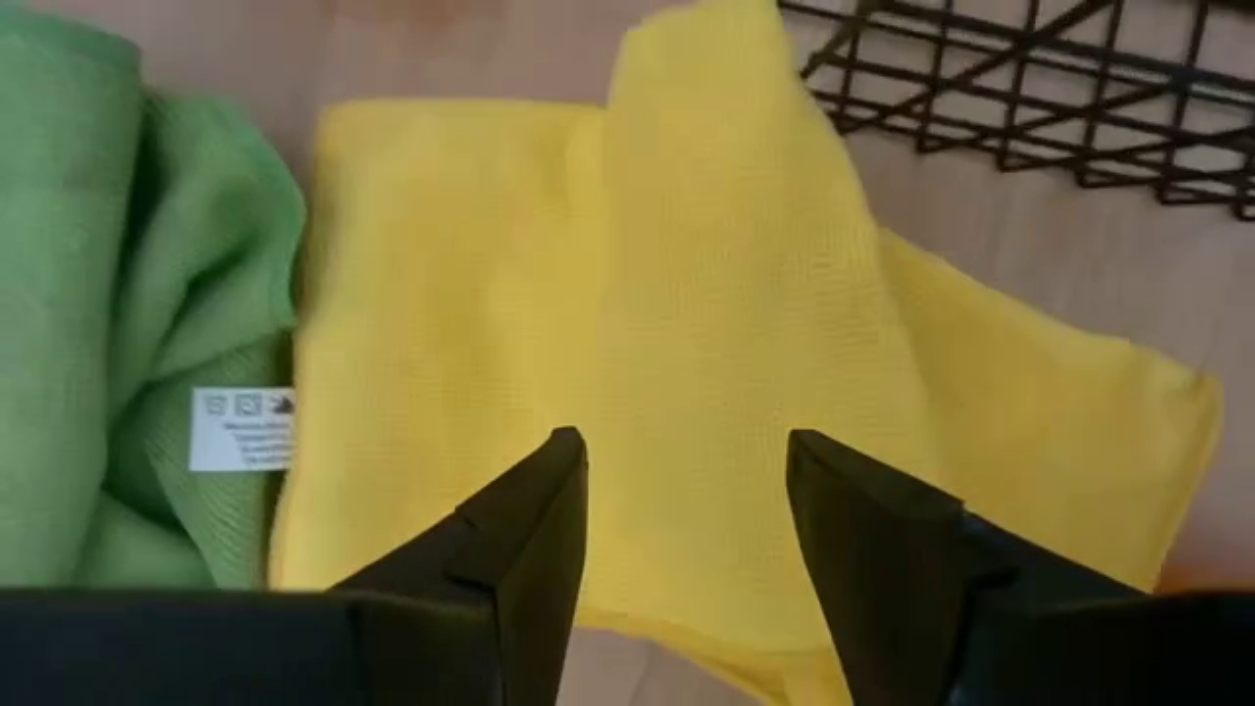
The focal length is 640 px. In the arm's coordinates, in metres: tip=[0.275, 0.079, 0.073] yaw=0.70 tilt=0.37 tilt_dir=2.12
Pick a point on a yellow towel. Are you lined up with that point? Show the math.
Yellow towel: at (616, 271)
Going straight down, the gripper lands at: (669, 445)
Error right in the picture ≈ -0.011 m
Error up in the picture ≈ 0.039 m
Picture right, in the arm's axes = (cos(yaw), sin(yaw)) = (cos(0.70), sin(0.70)) = (0.765, 0.644)
Picture up, in the arm's axes = (-sin(yaw), cos(yaw)) = (-0.644, 0.765)
Move = error right × picture right + error up × picture up = -0.011 × (0.765, 0.644) + 0.039 × (-0.644, 0.765) = (-0.034, 0.023) m
New position = tip + move = (0.275, 0.079) + (-0.034, 0.023) = (0.241, 0.102) m
Distance to move = √((-0.034)² + 0.023²) = 0.041 m
Lined up (within 0.02 m)? 0.041 ≥ 0.02, so no
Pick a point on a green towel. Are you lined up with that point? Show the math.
Green towel: at (153, 212)
Going straight down, the gripper lands at: (669, 445)
Error right in the picture ≈ -0.115 m
Error up in the picture ≈ 0.053 m
Picture right, in the arm's axes = (cos(yaw), sin(yaw)) = (cos(0.70), sin(0.70)) = (0.765, 0.644)
Picture up, in the arm's axes = (-sin(yaw), cos(yaw)) = (-0.644, 0.765)
Move = error right × picture right + error up × picture up = -0.115 × (0.765, 0.644) + 0.053 × (-0.644, 0.765) = (-0.122, -0.034) m
New position = tip + move = (0.275, 0.079) + (-0.122, -0.034) = (0.153, 0.045) m
Distance to move = √((-0.122)² + (-0.034)²) = 0.127 m
Lined up (within 0.02 m)? 0.127 ≥ 0.02, so no
